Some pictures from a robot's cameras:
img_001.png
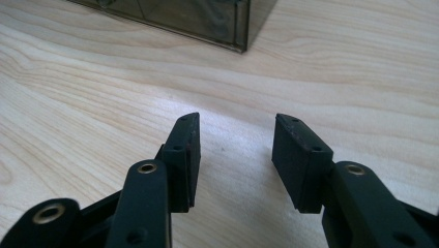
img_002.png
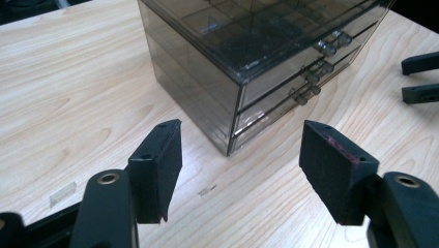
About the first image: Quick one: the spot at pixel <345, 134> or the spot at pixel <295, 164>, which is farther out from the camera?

spot at pixel <345, 134>

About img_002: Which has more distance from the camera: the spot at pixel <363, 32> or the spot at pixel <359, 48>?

spot at pixel <359, 48>

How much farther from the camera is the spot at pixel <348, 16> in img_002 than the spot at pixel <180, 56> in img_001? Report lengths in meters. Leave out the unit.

0.046

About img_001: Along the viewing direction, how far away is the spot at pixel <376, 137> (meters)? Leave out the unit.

0.115

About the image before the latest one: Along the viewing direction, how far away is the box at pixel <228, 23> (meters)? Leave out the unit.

0.134

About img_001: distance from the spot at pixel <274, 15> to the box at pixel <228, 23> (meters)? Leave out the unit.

0.051

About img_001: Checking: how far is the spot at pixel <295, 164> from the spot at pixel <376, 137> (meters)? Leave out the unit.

0.068

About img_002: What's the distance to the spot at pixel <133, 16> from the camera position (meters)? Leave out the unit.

0.336

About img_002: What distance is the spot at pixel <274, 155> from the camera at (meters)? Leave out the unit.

0.231

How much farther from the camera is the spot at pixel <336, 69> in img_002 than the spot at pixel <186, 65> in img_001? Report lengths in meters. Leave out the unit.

0.143

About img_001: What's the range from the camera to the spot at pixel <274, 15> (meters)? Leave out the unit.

0.166

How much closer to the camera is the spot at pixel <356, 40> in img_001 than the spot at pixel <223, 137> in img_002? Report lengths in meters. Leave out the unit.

0.054

